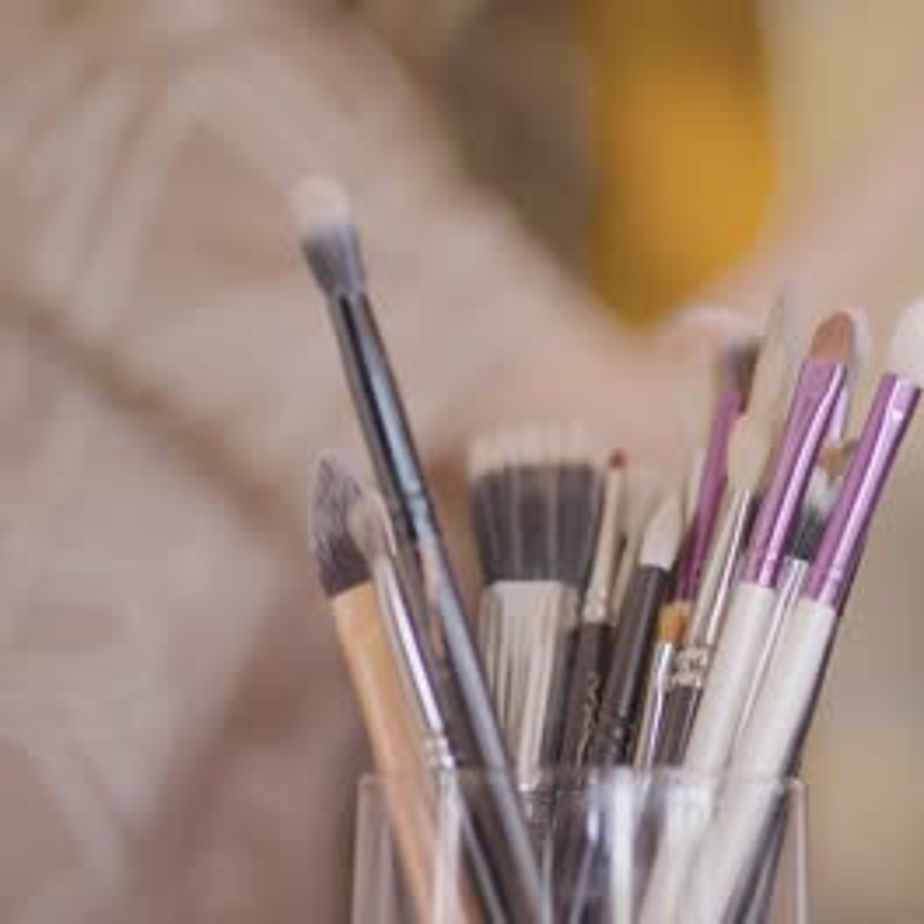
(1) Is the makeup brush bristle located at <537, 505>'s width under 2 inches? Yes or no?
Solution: Yes
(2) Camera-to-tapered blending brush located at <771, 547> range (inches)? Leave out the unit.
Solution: 21.2
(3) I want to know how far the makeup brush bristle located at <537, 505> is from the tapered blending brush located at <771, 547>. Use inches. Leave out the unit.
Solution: 1.8
